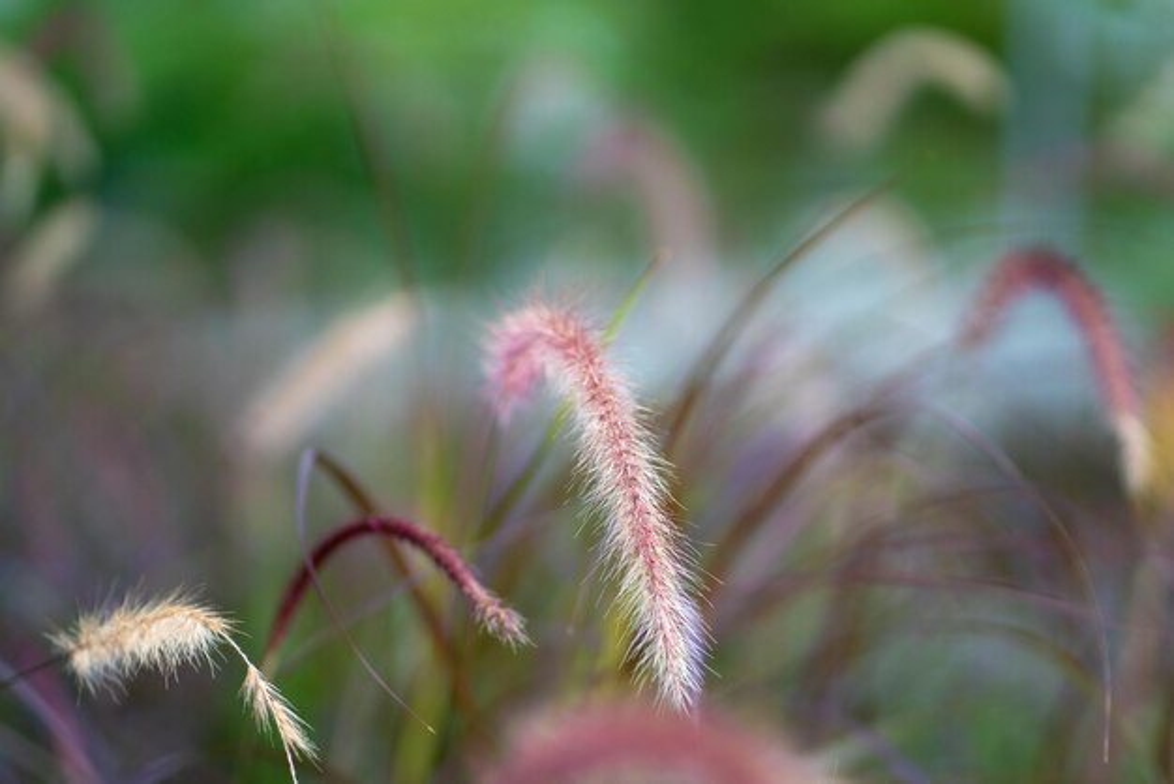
Q: Which has more distance from the camera: the surface at (x=1084, y=306) or the white fluffy seed head near (x=141, y=640)? Reply in plain English.
A: The surface at (x=1084, y=306) sits farther back.
Q: How far apart, point to point, are the surface at (x=1084, y=306) and the white fluffy seed head near (x=141, y=640), in inches? Reply in plain English.
A: Around 15.5 in, point to point.
Q: Looking at this photo, what's the depth of the surface at (x=1032, y=274), in inches? Reply in plain English.
A: 36.3 in, roughly.
Q: Is the separation between the surface at (x=1039, y=267) and the camera under 50 in?
A: Yes.
Q: what's the real distance the surface at (x=1032, y=274) to the surface at (x=1039, y=267)
Report lengths in inches. Reply in plain English.
A: Looks like 0.2 in.
